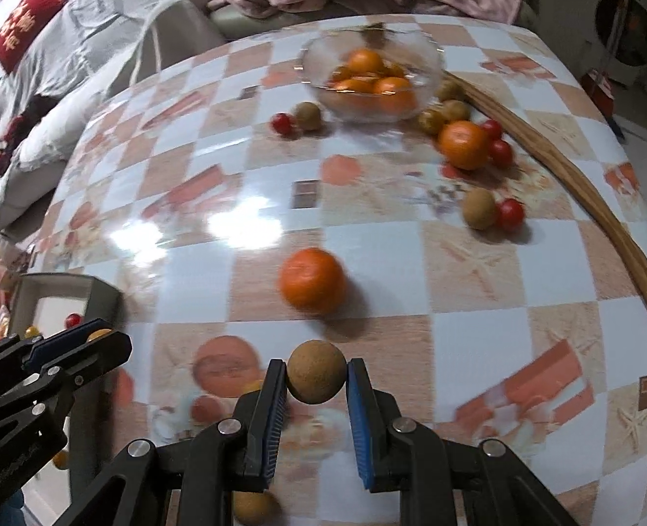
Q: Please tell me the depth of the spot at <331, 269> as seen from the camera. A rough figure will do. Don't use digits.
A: Sixteen centimetres.
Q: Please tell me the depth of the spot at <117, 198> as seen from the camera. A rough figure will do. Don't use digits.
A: Twenty-eight centimetres.
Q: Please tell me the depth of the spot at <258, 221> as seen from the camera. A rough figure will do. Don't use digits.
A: Twenty-two centimetres.
